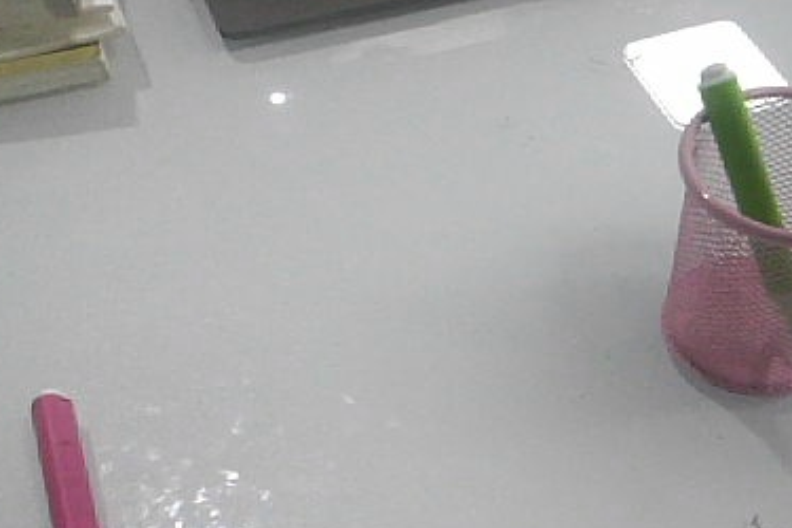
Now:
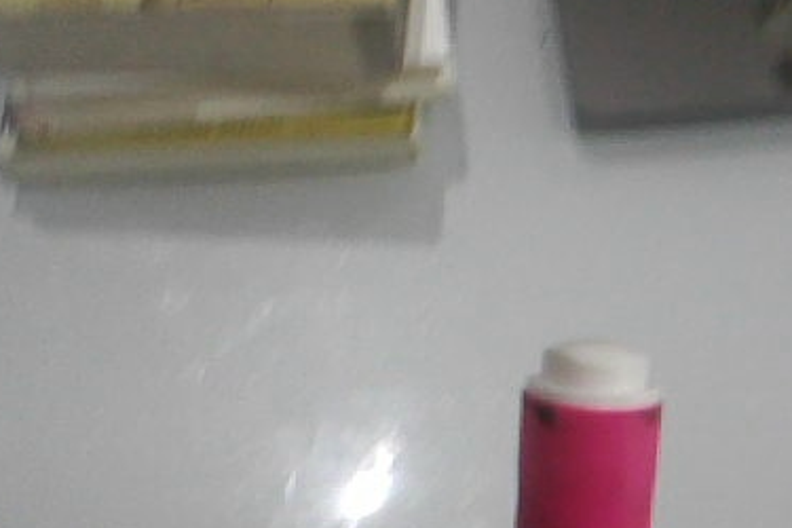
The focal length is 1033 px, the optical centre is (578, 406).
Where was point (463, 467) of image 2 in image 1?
[183, 249]
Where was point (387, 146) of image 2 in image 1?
[84, 69]
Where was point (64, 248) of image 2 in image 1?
out of view
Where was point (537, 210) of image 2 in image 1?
[207, 95]
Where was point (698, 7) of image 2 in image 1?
out of view
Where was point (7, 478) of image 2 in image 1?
out of view
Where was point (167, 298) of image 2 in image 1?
out of view
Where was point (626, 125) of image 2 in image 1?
[262, 35]
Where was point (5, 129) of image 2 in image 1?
out of view
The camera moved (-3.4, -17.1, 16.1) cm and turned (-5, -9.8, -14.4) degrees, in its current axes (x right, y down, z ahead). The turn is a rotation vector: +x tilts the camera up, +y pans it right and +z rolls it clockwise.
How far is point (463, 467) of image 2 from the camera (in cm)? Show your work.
In image 1: (183, 249)
Lens distortion: small
Corrected for the turn = (183, 249) rotated by (5, 9.8, 14.4) degrees = (428, 95)
Shift in y = 95 − 467 = -372 px
Pixels from centre = 95 − 406 = -311 px
Depth = (focal length × move down − pixels from centre × move ahead) / shift = (1033 × (-17.1) − (-311) × 16.1) / (-372) = (-17664.3 − (-5007.1)) / (-372) = -12657.2 / (-372) = 34.0 cm
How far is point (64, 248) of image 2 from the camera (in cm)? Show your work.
In image 1: out of view, so can't triangulate
Depth ≈ 38.2 cm
